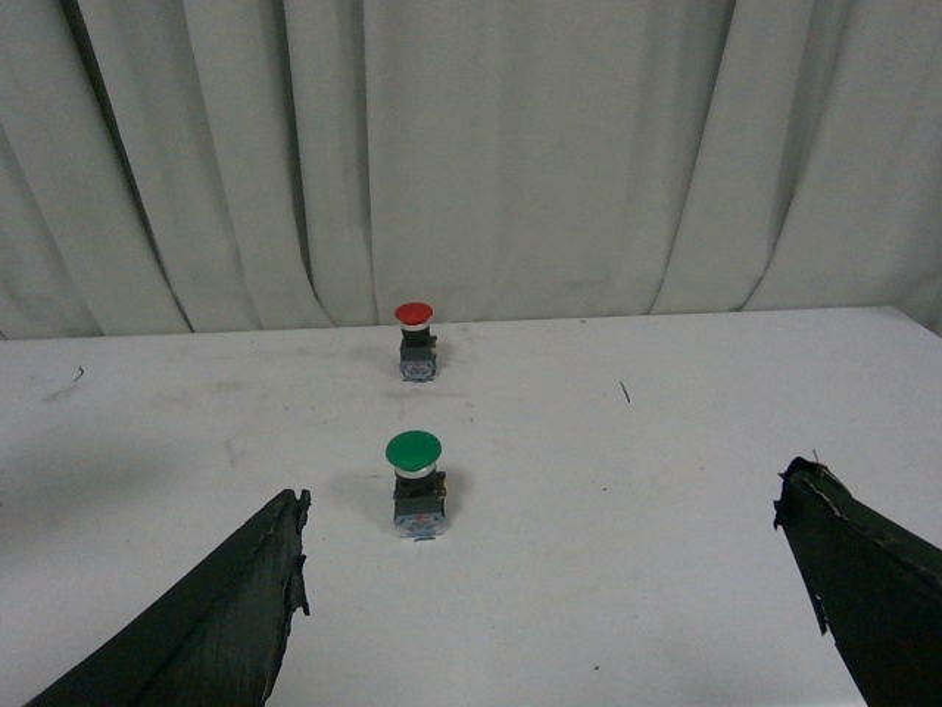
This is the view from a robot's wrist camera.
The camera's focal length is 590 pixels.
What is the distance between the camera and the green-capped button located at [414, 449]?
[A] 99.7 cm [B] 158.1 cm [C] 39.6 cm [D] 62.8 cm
C
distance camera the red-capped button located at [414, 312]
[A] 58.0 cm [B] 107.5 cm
A
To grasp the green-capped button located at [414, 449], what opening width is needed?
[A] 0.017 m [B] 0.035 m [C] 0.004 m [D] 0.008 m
B
